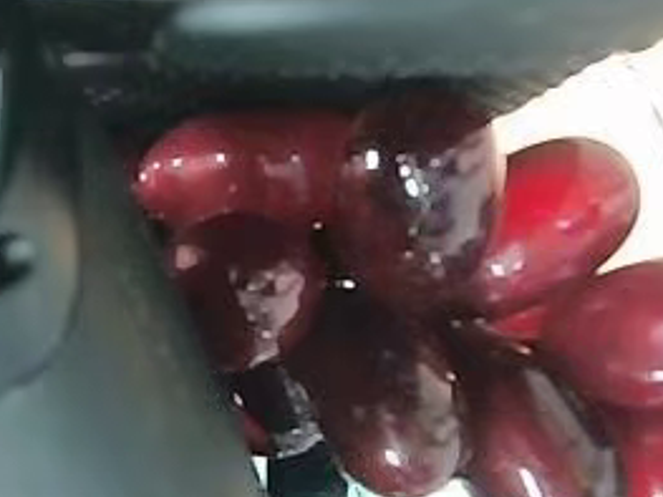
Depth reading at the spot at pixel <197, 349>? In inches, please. It's about 2.7 inches away.
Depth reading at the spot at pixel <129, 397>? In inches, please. It's about 2.3 inches away.
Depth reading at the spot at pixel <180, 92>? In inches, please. It's about 3.2 inches away.
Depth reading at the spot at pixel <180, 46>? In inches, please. It's about 2.3 inches away.
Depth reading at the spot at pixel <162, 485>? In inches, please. It's about 2.5 inches away.
